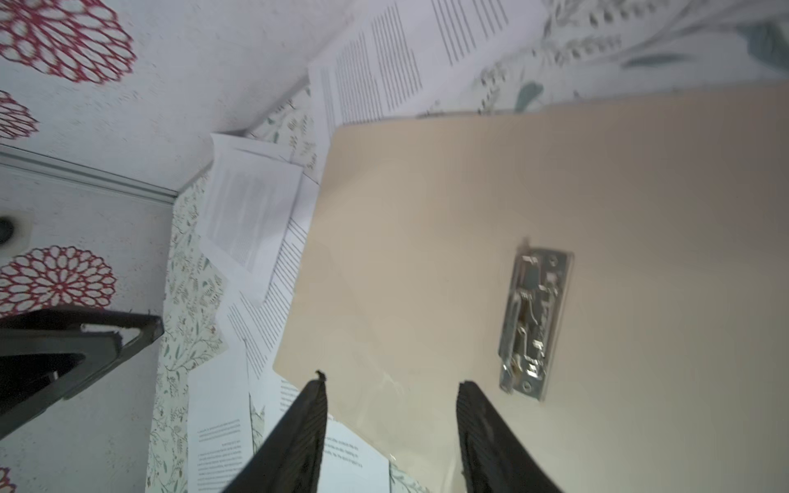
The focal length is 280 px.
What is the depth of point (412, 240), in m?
0.279
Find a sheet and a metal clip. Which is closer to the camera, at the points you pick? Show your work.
Sheet: pixel (220, 425), depth ≈ 43.7 cm
Metal clip: pixel (540, 269), depth ≈ 20.8 cm
Depths: 20.8 < 43.7
Closer: metal clip
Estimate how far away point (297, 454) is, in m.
0.069
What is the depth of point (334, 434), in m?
0.299
